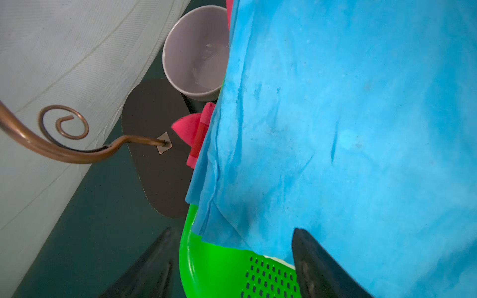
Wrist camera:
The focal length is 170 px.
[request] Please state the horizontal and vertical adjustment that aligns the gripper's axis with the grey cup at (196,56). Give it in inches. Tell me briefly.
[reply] Move the gripper 2.5in to the left and 3.4in up.
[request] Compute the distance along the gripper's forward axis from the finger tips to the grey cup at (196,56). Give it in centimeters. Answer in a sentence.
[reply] Along where the gripper points, the separation between its tips and the grey cup at (196,56) is 23.8cm.
